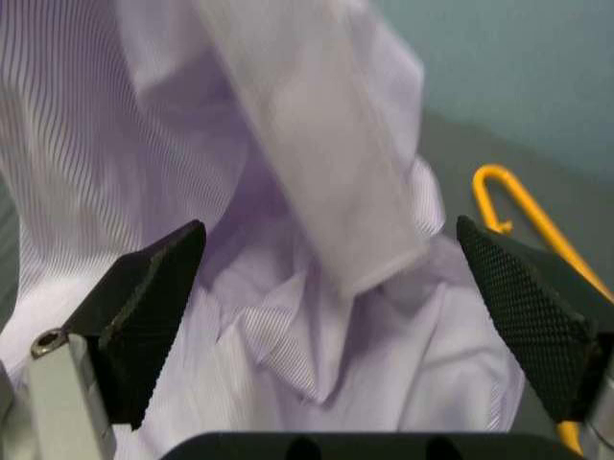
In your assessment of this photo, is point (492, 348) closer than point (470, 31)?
Yes

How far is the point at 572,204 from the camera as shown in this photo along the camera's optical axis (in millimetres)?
374

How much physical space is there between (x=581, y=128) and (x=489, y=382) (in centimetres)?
37.6

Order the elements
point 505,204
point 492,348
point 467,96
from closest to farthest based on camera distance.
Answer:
point 492,348, point 505,204, point 467,96

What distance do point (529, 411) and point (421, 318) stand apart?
0.307 feet

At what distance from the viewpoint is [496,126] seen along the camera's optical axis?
0.483 meters

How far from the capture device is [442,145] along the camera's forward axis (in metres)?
0.451

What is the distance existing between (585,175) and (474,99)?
169 millimetres

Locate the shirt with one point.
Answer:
[288, 192]

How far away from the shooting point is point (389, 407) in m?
0.214

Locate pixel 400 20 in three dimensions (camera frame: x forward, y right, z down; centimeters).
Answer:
(50.3, 15.7, -25.5)

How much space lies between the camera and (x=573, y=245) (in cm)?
33.0

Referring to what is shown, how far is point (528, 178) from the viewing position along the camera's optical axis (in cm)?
40.4

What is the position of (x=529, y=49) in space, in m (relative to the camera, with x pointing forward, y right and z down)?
(0.420, 0.306, -0.185)

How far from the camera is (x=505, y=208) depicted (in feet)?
1.143

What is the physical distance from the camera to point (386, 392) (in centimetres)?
21.9

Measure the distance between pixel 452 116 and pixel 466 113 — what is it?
0.071 ft

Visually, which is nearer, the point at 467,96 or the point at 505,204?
the point at 505,204
